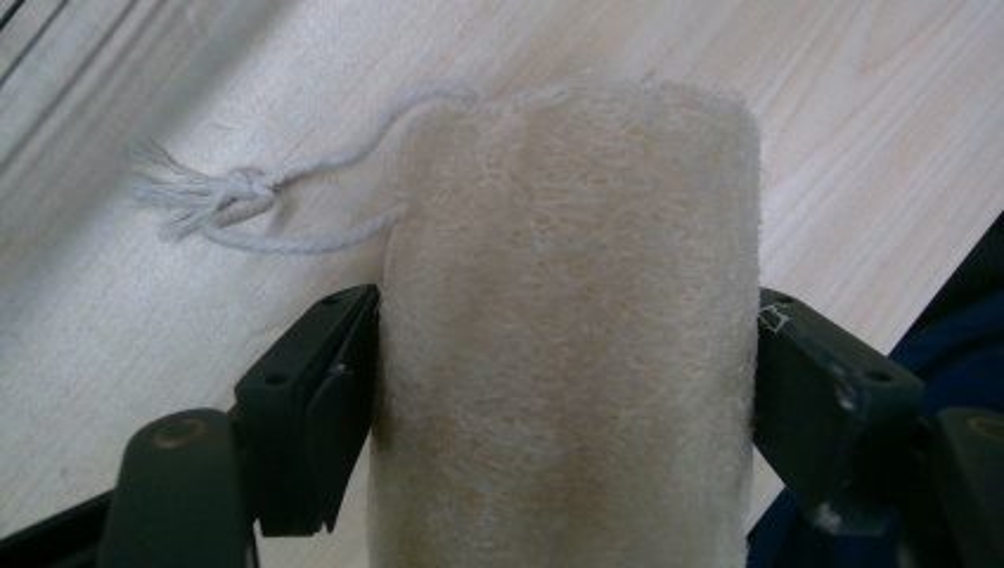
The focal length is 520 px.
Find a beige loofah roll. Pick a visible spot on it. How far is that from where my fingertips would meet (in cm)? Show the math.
Where the fingertips would meet: pixel (546, 318), depth ~ 11.4 cm
Beige loofah roll: pixel (562, 448), depth ~ 7.0 cm
Ahead = object depth - fingertip depth = 7.0 - 11.4 = -4.4 cm
Right of the fingertips ~ -0.1 cm
Down from the fingertips ~ 1.5 cm
Straight-line distance = sqrt(ahead**2 + right**2 + down**2) = sqrt((-4.4)**2 + (-0.1)**2 + 1.5**2) = 4.6 cm
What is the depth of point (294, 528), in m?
0.068
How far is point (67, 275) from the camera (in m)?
0.099
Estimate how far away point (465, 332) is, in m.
0.073
